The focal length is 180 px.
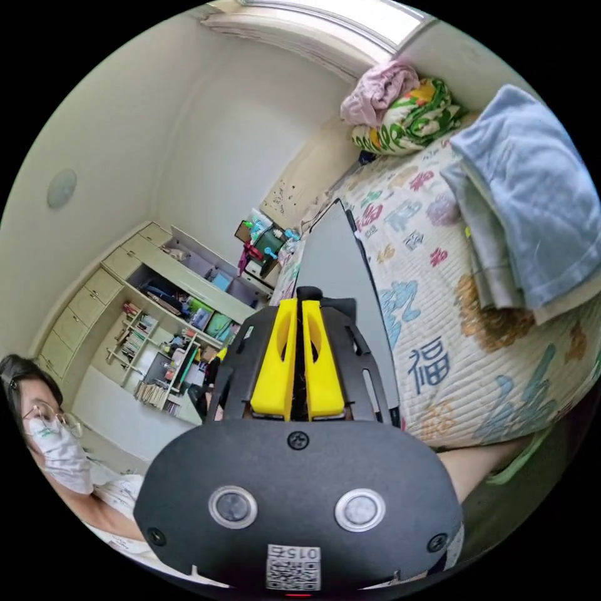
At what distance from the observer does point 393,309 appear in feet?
1.61

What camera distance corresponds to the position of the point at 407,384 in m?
0.33

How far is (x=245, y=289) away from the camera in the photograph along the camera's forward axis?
4.23 metres

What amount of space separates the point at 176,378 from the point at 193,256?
108.40 inches

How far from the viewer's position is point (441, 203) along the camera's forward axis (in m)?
0.49

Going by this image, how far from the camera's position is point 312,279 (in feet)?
3.71

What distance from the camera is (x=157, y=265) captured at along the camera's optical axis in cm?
283.9

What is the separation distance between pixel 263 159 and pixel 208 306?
9.578 feet

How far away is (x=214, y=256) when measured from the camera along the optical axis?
11.830 ft

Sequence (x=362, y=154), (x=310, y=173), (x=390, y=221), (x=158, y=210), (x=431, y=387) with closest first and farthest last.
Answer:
(x=431, y=387) → (x=390, y=221) → (x=362, y=154) → (x=310, y=173) → (x=158, y=210)

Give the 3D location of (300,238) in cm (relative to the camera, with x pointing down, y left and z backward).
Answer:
(-96.0, 1.5, -241.8)

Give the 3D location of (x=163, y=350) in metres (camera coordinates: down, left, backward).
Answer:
(0.871, 2.736, -2.805)

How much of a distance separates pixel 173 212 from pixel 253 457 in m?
4.43

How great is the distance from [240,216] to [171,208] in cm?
167.0

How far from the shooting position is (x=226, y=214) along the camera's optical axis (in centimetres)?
294.5

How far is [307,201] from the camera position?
2.59m

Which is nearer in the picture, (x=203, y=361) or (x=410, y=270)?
(x=410, y=270)

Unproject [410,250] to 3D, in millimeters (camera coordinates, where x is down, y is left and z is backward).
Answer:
(-199, -392, -547)

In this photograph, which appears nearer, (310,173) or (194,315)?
(310,173)

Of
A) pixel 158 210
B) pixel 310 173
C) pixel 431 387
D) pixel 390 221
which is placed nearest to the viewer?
pixel 431 387

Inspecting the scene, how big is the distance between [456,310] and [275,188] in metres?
3.09

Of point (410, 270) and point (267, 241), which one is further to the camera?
point (267, 241)

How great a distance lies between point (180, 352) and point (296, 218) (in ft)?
10.24
